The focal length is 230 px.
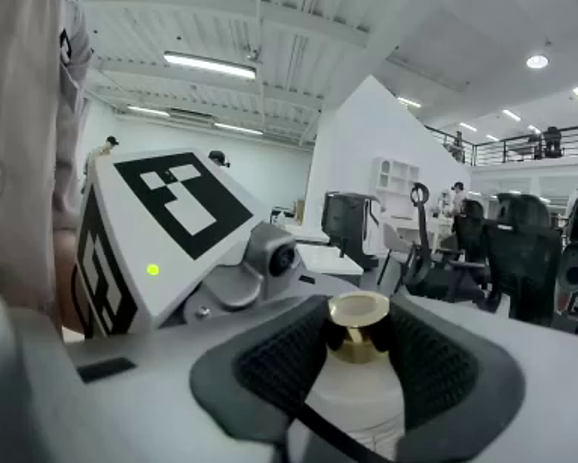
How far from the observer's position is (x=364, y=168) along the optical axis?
357.8 cm

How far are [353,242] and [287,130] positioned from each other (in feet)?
10.592

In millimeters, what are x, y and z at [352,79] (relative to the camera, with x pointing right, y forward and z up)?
(627, 2103, 1682)

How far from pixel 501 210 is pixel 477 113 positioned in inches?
256.18

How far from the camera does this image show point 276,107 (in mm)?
4192

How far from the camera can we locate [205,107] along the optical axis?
186.24 inches

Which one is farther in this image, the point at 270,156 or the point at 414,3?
the point at 270,156

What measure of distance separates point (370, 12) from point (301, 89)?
201.1cm

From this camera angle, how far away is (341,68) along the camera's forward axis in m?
2.183

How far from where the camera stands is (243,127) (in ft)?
16.747

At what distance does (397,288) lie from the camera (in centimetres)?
216.5

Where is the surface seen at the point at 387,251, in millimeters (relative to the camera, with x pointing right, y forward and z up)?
(1385, 3107, -320)

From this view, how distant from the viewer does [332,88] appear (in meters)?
2.638

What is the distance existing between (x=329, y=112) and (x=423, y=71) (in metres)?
3.914

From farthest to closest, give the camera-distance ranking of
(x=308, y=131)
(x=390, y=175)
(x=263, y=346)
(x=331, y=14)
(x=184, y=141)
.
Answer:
(x=184, y=141), (x=308, y=131), (x=390, y=175), (x=331, y=14), (x=263, y=346)

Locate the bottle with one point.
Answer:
[349, 398]

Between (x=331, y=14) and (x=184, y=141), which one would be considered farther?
(x=184, y=141)

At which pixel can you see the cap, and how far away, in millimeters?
(359,321), 104 millimeters

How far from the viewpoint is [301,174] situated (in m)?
5.537
